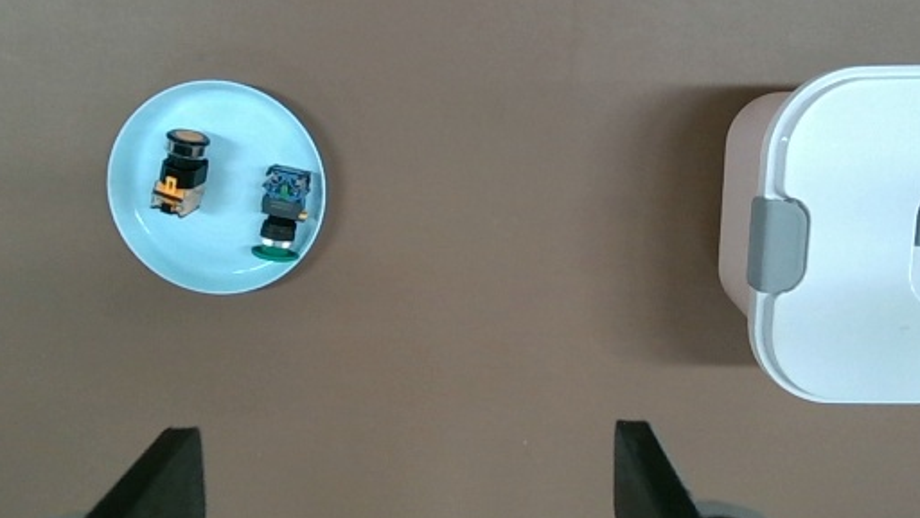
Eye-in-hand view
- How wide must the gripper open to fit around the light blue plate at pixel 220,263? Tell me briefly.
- roughly 0.185 m
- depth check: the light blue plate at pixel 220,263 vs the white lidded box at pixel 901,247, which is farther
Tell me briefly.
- Looks like the light blue plate.
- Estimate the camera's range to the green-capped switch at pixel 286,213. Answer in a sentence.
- The green-capped switch at pixel 286,213 sits about 0.583 m away.
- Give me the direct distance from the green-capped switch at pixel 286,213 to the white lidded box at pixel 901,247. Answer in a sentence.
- It's about 0.460 m.
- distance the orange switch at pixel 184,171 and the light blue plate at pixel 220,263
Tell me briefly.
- ~0.095 m
